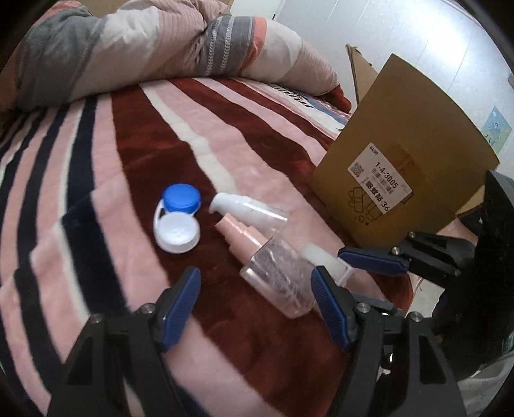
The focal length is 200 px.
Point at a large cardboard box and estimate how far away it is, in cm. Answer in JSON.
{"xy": [409, 159], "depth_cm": 12.4}
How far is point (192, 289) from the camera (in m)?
0.100
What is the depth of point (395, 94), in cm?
10.9
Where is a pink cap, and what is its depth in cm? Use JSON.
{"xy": [245, 241], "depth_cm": 13.5}
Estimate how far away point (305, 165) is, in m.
0.245
